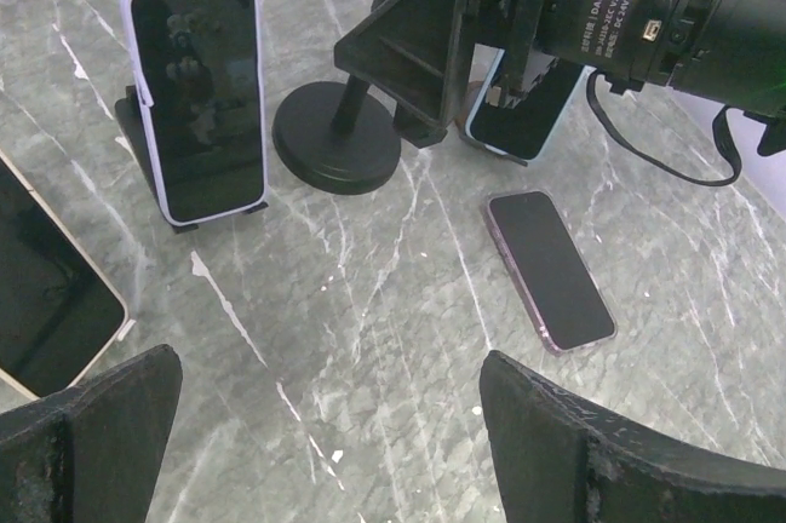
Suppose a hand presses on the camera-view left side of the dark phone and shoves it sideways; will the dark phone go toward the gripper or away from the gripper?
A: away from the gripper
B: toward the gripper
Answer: A
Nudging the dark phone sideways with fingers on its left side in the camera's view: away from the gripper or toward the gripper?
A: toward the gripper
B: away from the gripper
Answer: B
